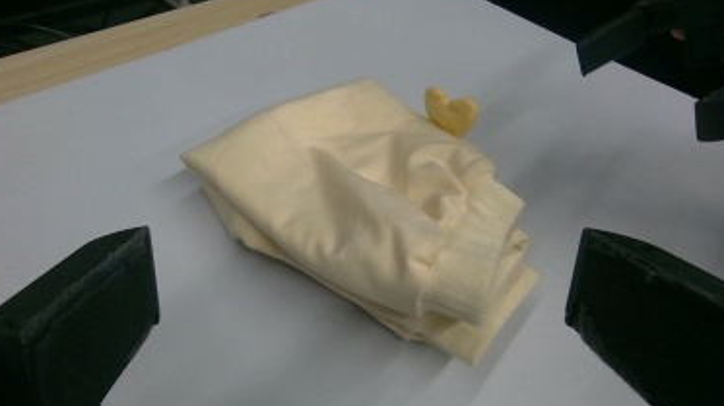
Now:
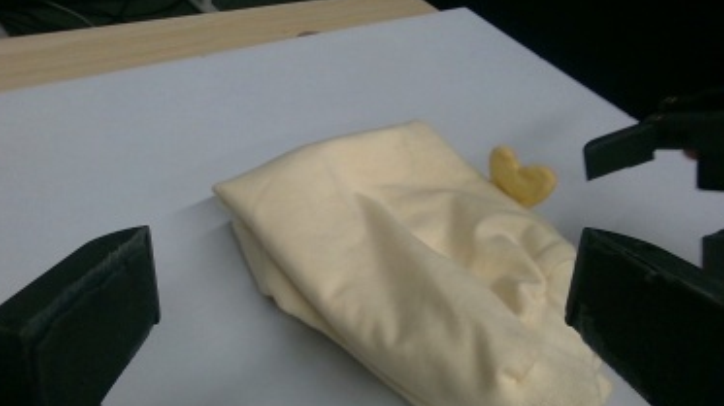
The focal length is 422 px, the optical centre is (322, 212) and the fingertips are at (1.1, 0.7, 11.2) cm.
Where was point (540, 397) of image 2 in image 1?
[446, 274]
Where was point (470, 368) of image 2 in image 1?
[390, 261]
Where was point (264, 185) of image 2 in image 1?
[223, 148]
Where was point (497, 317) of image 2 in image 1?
[413, 221]
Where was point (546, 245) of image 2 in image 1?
[468, 163]
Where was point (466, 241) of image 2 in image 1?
[402, 171]
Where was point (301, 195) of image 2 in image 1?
[256, 152]
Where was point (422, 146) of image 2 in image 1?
[367, 99]
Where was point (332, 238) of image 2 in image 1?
[284, 183]
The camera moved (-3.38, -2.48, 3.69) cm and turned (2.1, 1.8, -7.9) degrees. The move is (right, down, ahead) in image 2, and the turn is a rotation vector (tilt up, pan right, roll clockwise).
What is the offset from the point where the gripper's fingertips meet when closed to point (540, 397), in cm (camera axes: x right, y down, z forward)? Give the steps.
In image 1: (446, 274)
Lens distortion: small
Corrected for the turn = (446, 274) rotated by (-2.1, -1.8, 7.9) degrees = (422, 305)
Disparity in x = 422 - 540 = -118 px
Pixels from centre = 422 - 322 = 100 px
Depth = (focal length * move right - pixels from centre * move ahead) / disparity = (422 * (-3.38) - 100 * 3.69) / (-118) = (-1426.36 - 369) / (-118) = -1795.36 / (-118) = 15.2 cm
Right of the camera = (x - centre x) * depth / focal length = (540 - 322) * 15.2 / 422 = 7.9 cm
Down from the camera = (y - centre y) * depth / focal length = (397 - 212) * 15.2 / 422 = 6.7 cm
Offset = (right, down, depth) - fingertips = (7.9, 6.7, 15.2) - (1.1, 0.7, 11.2) = (6.8, 6.0, 4.0) cm
Between the fingers? no
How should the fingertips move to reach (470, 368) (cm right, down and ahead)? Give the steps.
In image 1: (390, 261)
Lens distortion: small
Corrected for the turn = (390, 261) rotated by (-2.1, -1.8, 7.9) degrees = (368, 284)
Disparity in x = 368 - 470 = -102 px
Pixels from centre = 368 - 322 = 46 px
Depth = (focal length * move right - pixels from centre * move ahead) / disparity = (422 * (-3.38) - 46 * 3.69) / (-102) = (-1426.36 - 169.74) / (-102) = -1596.1 / (-102) = 15.6 cm
Right of the camera = (x - centre x) * depth / focal length = (470 - 322) * 15.6 / 422 = 5.5 cm
Down from the camera = (y - centre y) * depth / focal length = (368 - 212) * 15.6 / 422 = 5.8 cm
Offset = (right, down, depth) - fingertips = (5.5, 5.8, 15.6) - (1.1, 0.7, 11.2) = (4.4, 5.1, 4.4) cm
Between the fingers? no
